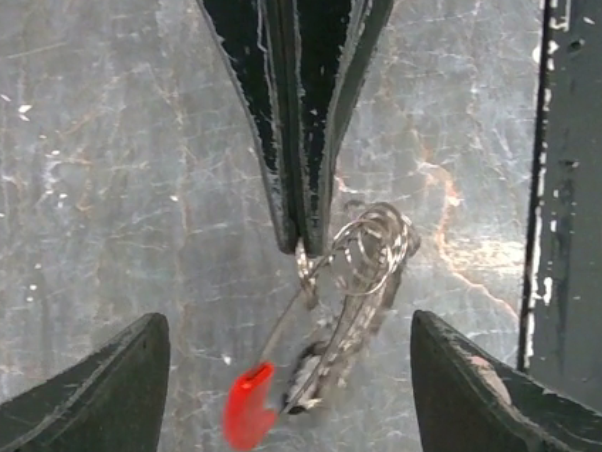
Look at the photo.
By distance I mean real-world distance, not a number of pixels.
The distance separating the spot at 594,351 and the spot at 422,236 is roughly 11 cm.
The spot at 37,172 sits 40 cm from the camera.
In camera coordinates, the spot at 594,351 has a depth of 33 cm.
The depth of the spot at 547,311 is 34 cm.
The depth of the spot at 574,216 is 35 cm.
